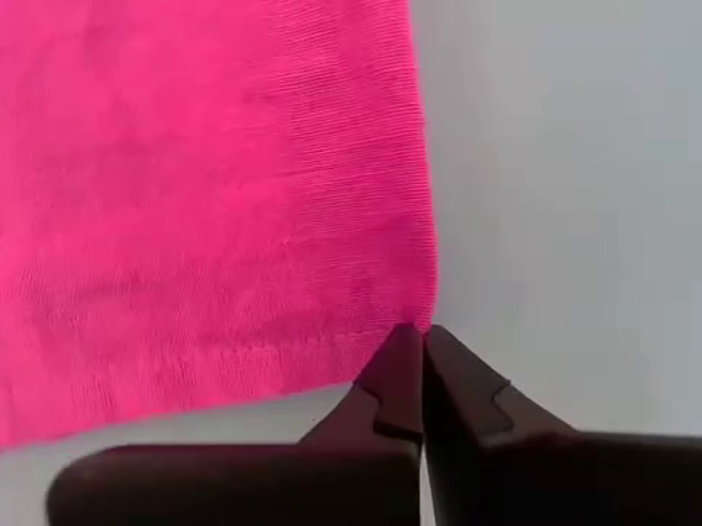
1. Depth estimate for the spot at pixel x=499, y=157, please.
It's roughly 12.0 centimetres from the lens.
2. Could you work out the distance between the spot at pixel x=347, y=29 and the spot at pixel x=369, y=231?
Roughly 5.1 centimetres.
3. How far away does the spot at pixel x=369, y=231 sit from the point where this was shot?
I'd say 12.2 centimetres.
